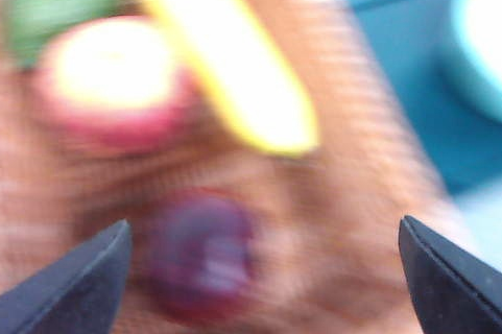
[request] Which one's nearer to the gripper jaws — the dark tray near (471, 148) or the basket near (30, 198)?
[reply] the basket
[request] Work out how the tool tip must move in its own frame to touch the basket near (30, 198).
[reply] left 4.8 inches, down 2.1 inches, forward 4.3 inches
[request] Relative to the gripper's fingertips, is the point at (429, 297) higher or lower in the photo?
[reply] lower
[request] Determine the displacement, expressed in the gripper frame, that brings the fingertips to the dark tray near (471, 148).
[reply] right 5.2 inches, down 2.2 inches, forward 7.0 inches
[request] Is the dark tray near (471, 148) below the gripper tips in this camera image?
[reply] no
